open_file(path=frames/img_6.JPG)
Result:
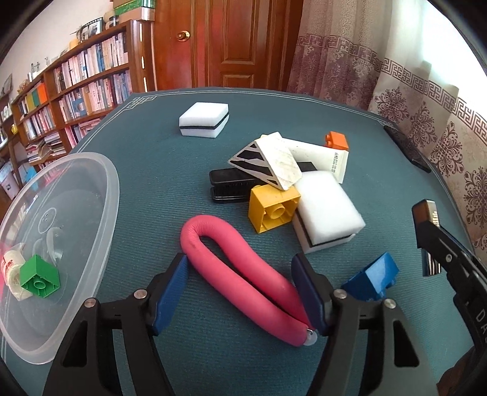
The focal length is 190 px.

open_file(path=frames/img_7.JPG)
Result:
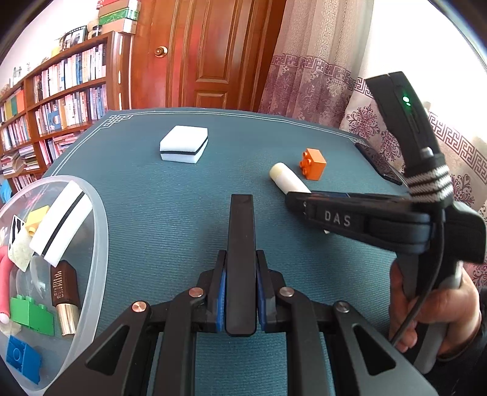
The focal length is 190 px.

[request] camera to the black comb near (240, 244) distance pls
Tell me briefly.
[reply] Looks like 10.7cm.
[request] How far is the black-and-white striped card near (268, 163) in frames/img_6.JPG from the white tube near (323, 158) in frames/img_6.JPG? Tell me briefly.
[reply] That's roughly 8.8cm.
